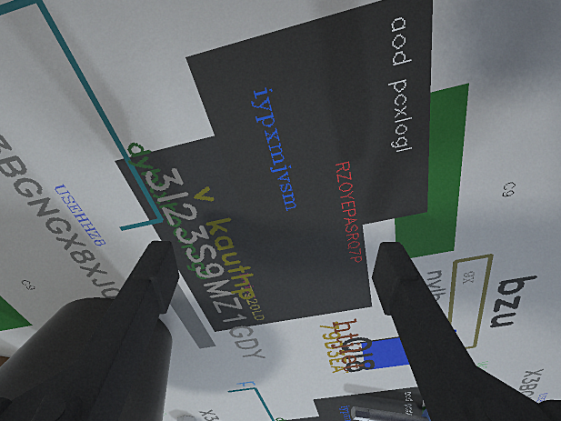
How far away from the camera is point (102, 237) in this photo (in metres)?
0.126

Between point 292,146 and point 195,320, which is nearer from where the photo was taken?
point 292,146

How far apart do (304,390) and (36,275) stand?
165 mm

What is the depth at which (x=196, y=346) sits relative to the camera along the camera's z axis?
16.9 centimetres

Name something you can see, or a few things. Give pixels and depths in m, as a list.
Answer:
- cup [65,348]: 0.119 m
- screwdriver [391,417]: 0.195 m

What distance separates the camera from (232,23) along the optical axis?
85 millimetres

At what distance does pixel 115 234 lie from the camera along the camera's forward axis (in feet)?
0.411

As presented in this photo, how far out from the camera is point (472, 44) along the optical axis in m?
0.089

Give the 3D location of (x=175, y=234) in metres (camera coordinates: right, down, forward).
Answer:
(-0.044, 0.010, 0.126)

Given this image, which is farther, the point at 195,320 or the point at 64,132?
the point at 195,320

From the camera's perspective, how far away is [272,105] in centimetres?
9.7

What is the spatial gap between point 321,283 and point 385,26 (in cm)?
10.4

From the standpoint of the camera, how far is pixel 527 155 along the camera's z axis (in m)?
0.108

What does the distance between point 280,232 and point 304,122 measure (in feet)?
0.153

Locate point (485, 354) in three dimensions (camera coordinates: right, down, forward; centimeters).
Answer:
(11.8, 8.3, 17.5)

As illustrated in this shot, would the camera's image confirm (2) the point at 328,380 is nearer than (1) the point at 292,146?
No

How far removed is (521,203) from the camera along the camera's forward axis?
0.119m

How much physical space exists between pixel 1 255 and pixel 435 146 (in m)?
0.184
